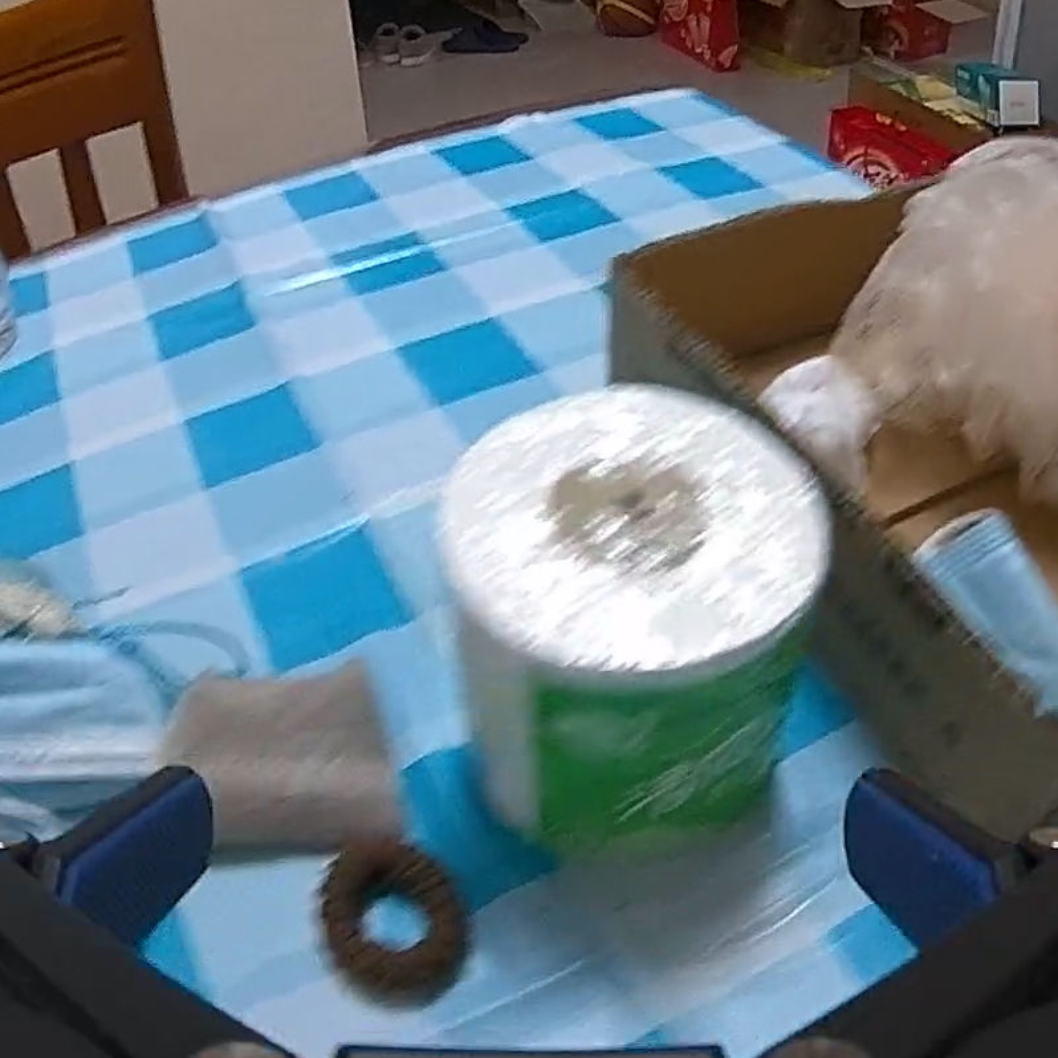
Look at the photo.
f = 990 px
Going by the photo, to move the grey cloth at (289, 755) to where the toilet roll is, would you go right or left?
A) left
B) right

B

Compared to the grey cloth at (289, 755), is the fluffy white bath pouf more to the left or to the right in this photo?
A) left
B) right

B

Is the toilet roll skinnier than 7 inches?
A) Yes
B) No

A

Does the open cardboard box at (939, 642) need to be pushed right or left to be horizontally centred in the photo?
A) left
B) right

A

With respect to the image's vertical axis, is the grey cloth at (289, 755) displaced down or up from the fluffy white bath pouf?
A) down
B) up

A

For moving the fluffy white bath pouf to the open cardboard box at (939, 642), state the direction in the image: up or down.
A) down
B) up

A

